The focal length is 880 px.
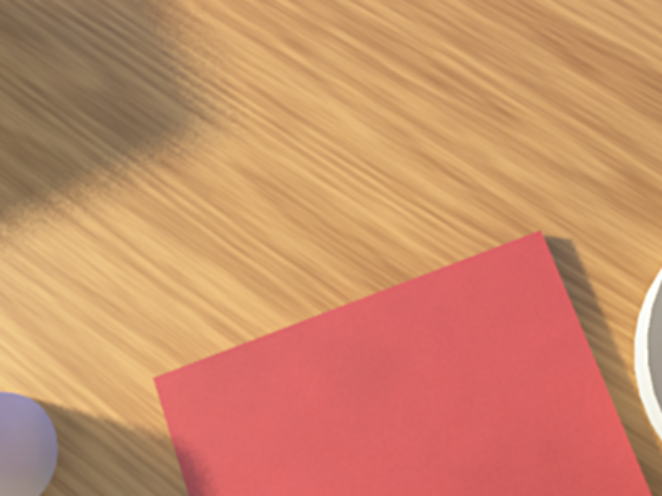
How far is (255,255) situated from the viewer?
201 mm

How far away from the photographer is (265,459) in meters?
0.186

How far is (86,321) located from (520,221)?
0.101m

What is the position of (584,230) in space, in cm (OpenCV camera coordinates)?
(5.5, -0.4, 18.9)

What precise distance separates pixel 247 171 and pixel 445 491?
3.34 inches

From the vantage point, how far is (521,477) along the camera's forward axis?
176 millimetres

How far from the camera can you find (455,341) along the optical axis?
18.4 cm

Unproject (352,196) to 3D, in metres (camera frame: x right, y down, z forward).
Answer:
(0.005, -0.012, 0.199)

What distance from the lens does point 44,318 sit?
207 mm

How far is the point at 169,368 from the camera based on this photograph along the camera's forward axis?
199 mm

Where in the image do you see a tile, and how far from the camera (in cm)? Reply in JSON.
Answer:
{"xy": [414, 480], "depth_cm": 18.0}

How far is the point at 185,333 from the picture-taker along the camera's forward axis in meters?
0.200

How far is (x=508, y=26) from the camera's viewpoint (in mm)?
201
